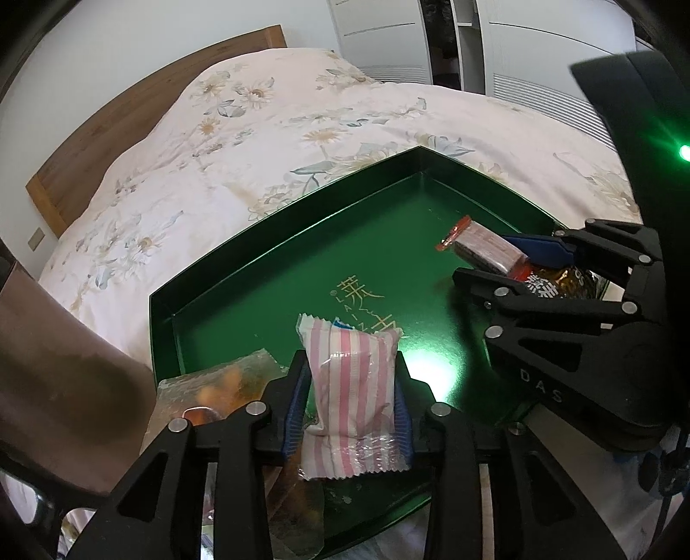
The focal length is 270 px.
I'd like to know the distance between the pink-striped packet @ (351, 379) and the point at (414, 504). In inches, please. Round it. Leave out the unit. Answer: 3
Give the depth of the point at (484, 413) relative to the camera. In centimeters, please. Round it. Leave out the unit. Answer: 11
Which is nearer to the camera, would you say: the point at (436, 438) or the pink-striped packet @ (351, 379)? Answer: point at (436, 438)
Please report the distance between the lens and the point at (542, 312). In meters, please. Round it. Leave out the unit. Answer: 0.08
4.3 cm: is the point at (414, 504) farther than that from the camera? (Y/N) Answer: Y
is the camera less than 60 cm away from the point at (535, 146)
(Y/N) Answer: Y
